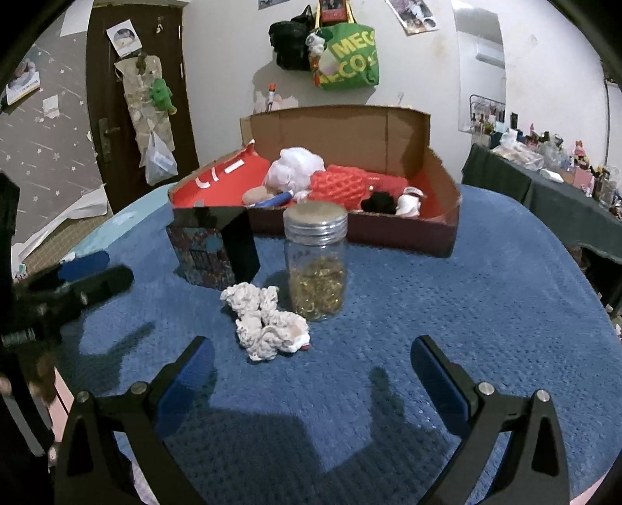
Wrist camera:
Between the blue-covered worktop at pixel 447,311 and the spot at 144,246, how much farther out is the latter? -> 12.0 cm.
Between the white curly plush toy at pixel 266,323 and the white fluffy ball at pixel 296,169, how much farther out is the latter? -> 15.1 cm.
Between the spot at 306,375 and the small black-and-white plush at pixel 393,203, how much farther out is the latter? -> 13.1 cm.
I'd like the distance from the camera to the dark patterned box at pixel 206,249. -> 18.0 cm.
